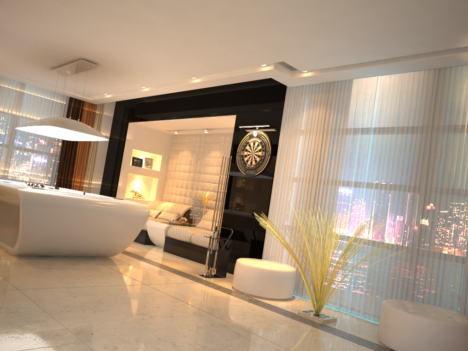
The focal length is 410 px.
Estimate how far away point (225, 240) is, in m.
5.390
